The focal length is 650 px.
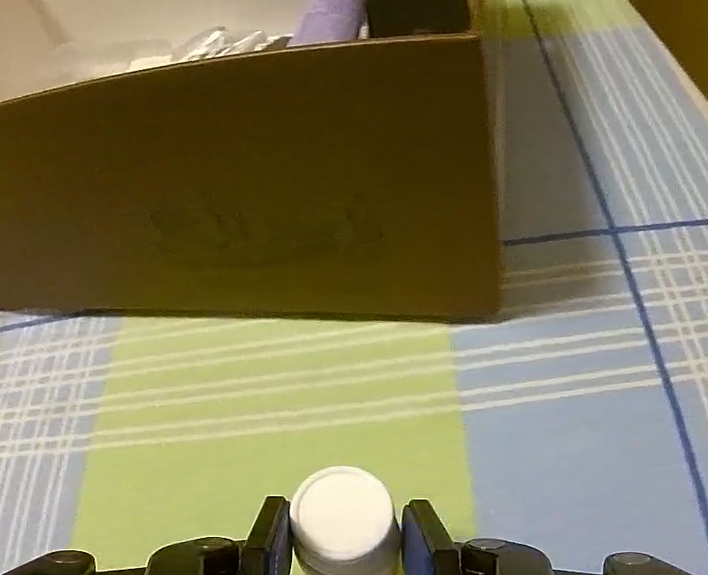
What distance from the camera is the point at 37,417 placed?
26.0cm

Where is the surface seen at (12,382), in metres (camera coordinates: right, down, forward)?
(-0.160, 0.041, 0.278)

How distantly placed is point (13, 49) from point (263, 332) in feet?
1.048

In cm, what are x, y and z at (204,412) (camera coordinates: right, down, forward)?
(-5.7, 4.7, 24.5)

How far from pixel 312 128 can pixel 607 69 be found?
233 millimetres

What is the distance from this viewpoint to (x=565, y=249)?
0.264m

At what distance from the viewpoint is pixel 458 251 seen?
0.723 ft

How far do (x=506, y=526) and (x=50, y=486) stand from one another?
174 millimetres

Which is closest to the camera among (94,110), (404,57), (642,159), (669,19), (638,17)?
(404,57)

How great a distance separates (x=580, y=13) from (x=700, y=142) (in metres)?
0.147

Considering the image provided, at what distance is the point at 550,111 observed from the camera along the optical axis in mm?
325

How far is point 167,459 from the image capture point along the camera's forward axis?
0.234 m

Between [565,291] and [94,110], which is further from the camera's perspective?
[565,291]

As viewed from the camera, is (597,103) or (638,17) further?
(638,17)

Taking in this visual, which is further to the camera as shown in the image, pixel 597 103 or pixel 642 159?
pixel 597 103

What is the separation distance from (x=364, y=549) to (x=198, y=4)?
39.9cm

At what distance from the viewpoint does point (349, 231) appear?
0.724ft

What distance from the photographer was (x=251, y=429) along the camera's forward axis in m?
0.236

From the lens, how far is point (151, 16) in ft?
1.403

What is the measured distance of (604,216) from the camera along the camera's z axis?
27.2cm

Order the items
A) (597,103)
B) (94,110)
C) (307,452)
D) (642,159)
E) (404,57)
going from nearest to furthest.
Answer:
(404,57) → (94,110) → (307,452) → (642,159) → (597,103)

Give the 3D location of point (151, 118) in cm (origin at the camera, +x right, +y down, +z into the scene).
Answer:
(-6.2, -5.3, 19.5)

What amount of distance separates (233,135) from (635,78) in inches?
9.77
